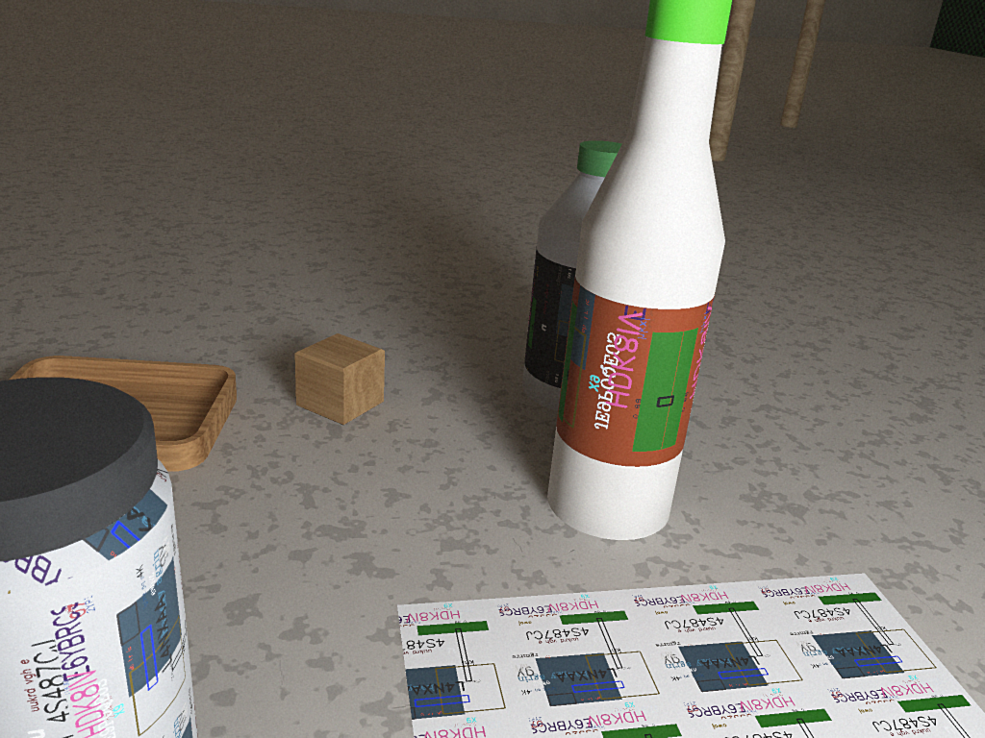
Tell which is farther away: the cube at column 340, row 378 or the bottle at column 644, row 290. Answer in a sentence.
The more distant is the cube.
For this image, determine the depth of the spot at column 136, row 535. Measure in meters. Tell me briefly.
0.201 meters from the camera.
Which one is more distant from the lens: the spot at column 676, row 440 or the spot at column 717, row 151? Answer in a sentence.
The spot at column 717, row 151 is more distant.
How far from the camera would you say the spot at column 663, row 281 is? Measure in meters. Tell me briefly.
Somewhere near 0.342 meters.
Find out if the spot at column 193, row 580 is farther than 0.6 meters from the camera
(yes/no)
no
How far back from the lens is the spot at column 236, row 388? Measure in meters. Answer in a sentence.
It's about 0.486 meters away.
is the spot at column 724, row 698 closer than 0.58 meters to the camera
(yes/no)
yes
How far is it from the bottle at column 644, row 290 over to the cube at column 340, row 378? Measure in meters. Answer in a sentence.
I'd say 0.185 meters.
